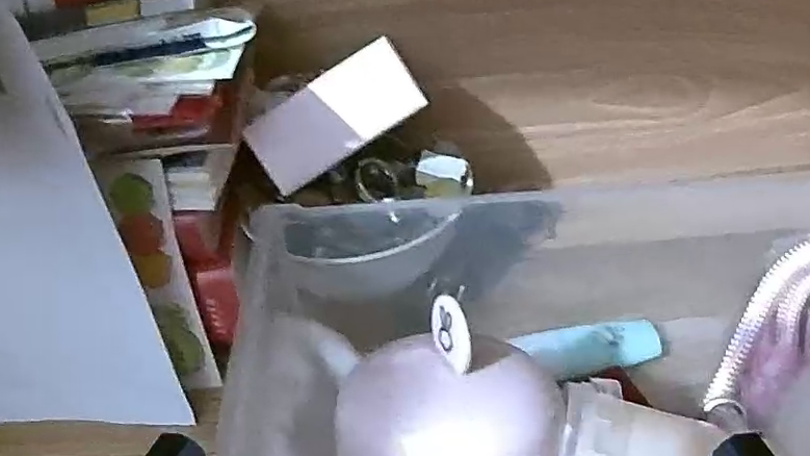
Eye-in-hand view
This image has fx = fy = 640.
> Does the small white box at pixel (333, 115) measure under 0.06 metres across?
yes
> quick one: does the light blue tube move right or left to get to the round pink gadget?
left
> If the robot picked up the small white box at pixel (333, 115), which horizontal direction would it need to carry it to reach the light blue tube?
right
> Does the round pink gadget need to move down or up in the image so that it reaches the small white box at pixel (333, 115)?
up
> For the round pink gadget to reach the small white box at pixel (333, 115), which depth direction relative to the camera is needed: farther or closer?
farther
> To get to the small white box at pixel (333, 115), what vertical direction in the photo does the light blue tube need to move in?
up
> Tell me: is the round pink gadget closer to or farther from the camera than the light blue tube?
closer
